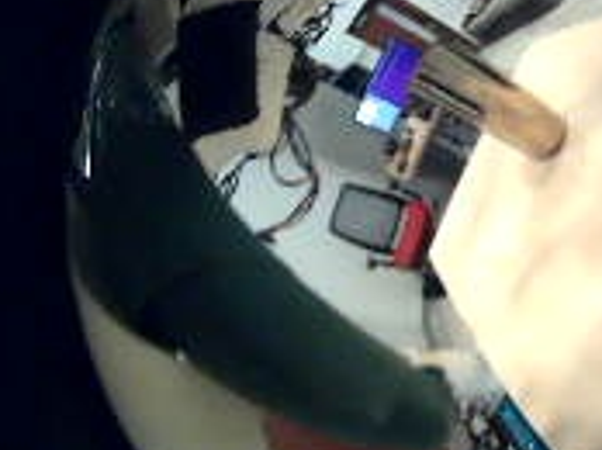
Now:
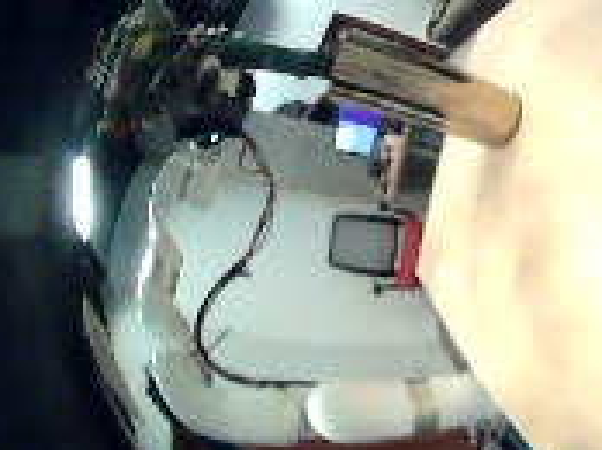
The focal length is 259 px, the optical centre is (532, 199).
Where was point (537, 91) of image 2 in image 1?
[584, 119]
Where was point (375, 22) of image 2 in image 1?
[415, 3]
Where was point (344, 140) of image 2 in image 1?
[365, 113]
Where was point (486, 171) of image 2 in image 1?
[521, 179]
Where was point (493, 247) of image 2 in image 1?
[519, 245]
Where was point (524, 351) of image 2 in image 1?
[536, 336]
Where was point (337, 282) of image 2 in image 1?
[335, 250]
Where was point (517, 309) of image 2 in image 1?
[535, 300]
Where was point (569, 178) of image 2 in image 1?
[601, 200]
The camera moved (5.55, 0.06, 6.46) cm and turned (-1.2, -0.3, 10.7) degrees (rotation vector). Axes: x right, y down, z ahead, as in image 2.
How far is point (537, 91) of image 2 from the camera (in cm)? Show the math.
In image 1: (584, 119)
Lens distortion: small
Without the rotation = (584, 119) rotated by (1.2, 0.3, -10.7) degrees = (569, 104)
Disparity in x = 569 - 537 = 32 px
Pixels from centre = 569 - 532 = 37 px
Depth = (focal length × move right - pixels from centre × move ahead) / disparity = (259 × 5.55 - 37 × 6.46) / 32 = (1437.45 - 239.02) / 32 = 1198.43 / 32 = 37.5 cm
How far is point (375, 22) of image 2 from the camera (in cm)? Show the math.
In image 1: (415, 3)
Lens distortion: too large to triangulate
Estimated depth ≈ 275.4 cm
